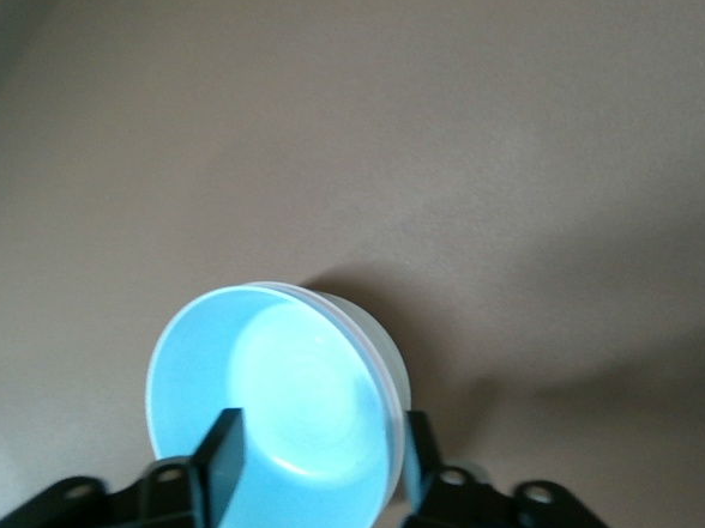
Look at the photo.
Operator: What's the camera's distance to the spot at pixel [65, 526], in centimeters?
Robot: 9.5 centimeters.
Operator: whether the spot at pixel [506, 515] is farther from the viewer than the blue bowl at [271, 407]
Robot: Nope.
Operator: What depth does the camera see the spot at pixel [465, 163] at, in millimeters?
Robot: 207 millimeters.
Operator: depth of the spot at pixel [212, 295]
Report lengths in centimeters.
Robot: 18.9 centimeters.
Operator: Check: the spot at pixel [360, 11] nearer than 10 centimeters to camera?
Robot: Nope.
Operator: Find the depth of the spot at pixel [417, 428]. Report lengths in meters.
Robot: 0.140 meters.
